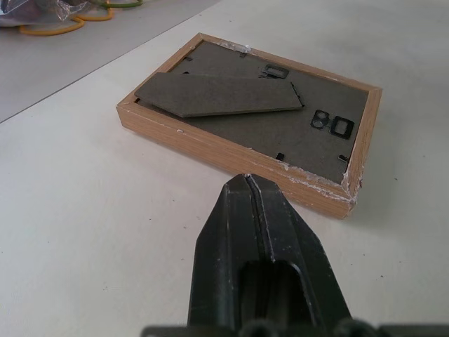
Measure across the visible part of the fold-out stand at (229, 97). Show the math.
Actual span: about 11.3 cm
Edges: (134, 93), (298, 100)
Span in the image = sqrt((298 - 134)^2 + (100 - 93)^2) = 164 px
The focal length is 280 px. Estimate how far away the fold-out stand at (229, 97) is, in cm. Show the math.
Distance from the camera = focal length * actual span / span in the image = 280 * 11.3 / 164 = 19.3 cm
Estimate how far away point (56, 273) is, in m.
0.138
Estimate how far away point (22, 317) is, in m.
0.126
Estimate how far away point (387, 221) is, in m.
0.167
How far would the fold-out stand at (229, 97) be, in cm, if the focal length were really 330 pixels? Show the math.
Distance from the camera = focal length * actual span / span in the image = 330 * 11.3 / 164 = 22.7 cm
